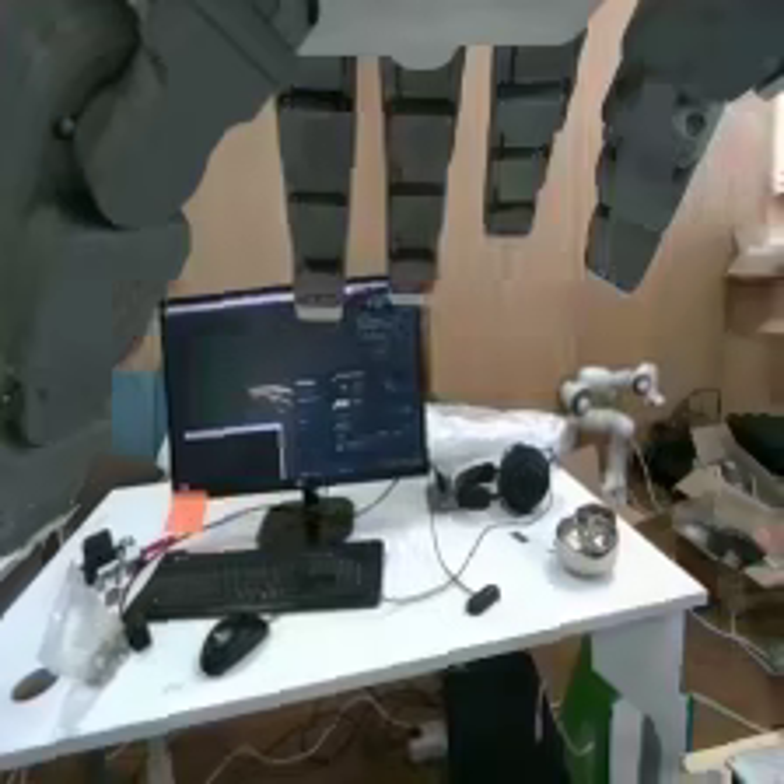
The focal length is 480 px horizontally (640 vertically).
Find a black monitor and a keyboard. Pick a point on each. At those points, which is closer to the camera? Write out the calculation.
Black monitor: pixel (264, 397), depth ≈ 100.0 cm
Keyboard: pixel (348, 575), depth ≈ 86.0 cm
Comparison: 86.0 < 100.0
Closer: keyboard
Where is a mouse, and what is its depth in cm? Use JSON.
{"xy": [232, 638], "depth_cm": 71.6}
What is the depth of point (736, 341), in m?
2.996
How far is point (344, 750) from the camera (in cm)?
147.1
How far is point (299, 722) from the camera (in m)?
1.574
